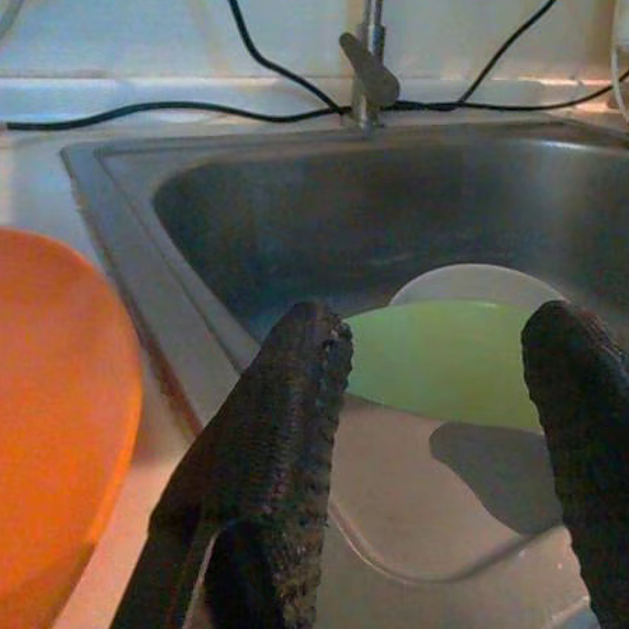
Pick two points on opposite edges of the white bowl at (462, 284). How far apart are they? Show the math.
True size ≈ 12.4 cm
Edge pixels: (409, 282), (556, 290)
Size in the image = sqrt((556 - 409)^2 + (290 - 282)^2) = 147 px
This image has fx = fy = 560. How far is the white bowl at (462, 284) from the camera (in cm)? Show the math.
Distance from the camera = focal length * true size / size in the image = 560 * 12.4 / 147 = 47.2 cm
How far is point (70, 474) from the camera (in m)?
0.133
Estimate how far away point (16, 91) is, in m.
0.418
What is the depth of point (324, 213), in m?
0.498
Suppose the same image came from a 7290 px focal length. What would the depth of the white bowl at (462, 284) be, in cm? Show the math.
Distance from the camera = focal length * true size / size in the image = 7290 * 12.4 / 147 = 614.9 cm
